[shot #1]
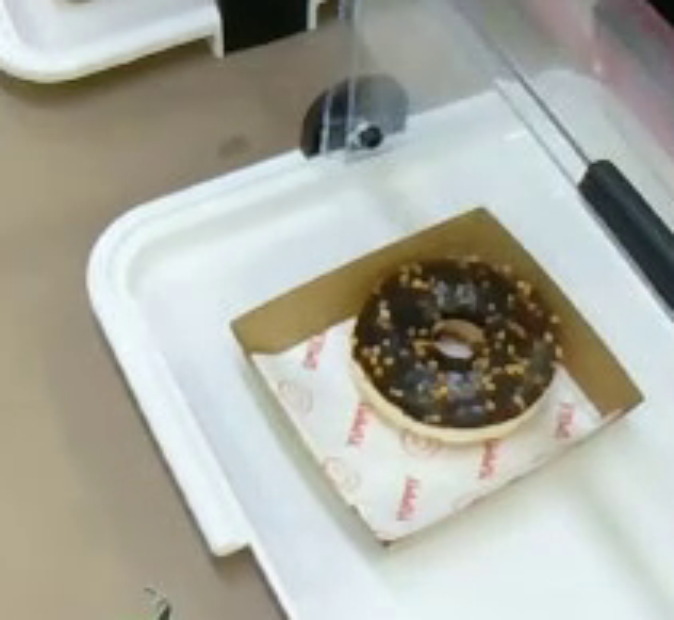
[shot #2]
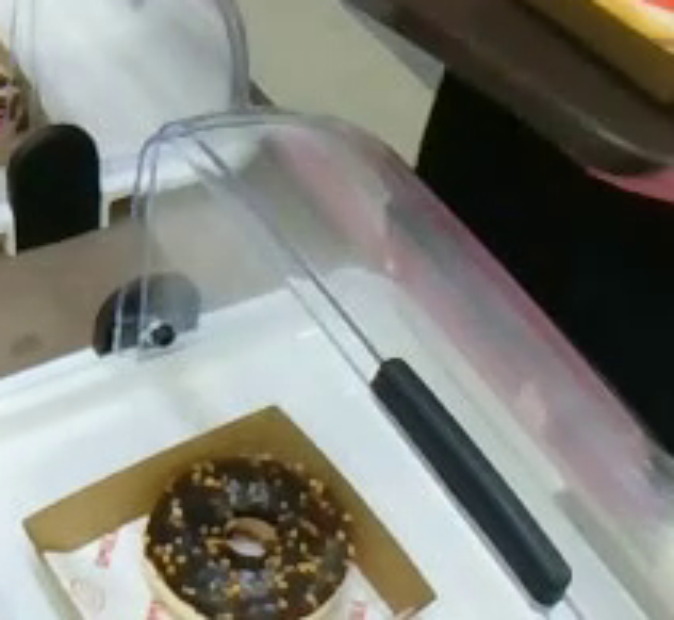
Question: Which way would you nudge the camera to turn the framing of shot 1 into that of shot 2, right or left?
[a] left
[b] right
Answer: [b]

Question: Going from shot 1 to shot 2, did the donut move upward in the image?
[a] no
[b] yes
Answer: [a]

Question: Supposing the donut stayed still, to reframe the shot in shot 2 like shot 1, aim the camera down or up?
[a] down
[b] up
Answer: [a]

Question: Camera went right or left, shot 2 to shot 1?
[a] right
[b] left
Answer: [b]

